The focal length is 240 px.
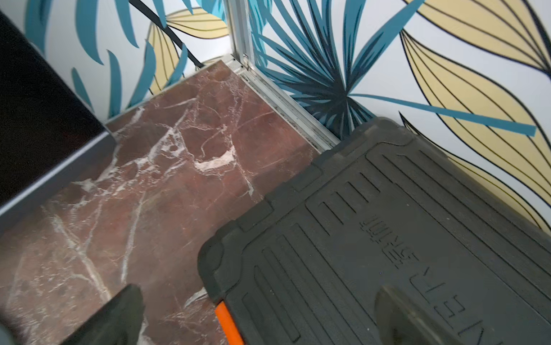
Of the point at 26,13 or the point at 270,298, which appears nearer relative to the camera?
the point at 270,298

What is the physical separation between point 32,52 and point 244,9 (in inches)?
16.04

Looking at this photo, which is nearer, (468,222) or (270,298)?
(270,298)

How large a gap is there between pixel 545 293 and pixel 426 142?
0.150 metres

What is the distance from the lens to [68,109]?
134mm

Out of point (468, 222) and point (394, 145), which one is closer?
point (468, 222)

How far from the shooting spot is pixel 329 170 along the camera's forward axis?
0.266m

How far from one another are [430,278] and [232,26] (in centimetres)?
48.5

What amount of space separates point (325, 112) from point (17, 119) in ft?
1.269

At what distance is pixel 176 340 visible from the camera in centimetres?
26.4

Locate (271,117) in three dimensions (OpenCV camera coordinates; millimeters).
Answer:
(-8, -86, 403)

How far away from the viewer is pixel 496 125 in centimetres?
22.9

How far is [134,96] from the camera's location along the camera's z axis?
1.442ft

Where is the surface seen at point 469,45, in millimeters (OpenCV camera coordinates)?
(160, -99, 208)

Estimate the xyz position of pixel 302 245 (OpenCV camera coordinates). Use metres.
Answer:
(0.024, 0.062, 0.231)

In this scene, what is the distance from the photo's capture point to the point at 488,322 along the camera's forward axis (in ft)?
0.672

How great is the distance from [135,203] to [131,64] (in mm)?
236

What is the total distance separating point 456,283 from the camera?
0.217m

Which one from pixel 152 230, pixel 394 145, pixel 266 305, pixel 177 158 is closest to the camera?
pixel 266 305

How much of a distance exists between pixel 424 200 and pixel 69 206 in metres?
0.454

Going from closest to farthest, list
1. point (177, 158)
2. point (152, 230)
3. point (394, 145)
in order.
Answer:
1. point (394, 145)
2. point (152, 230)
3. point (177, 158)

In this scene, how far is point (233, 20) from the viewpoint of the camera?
0.447 meters

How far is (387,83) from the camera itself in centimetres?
29.2
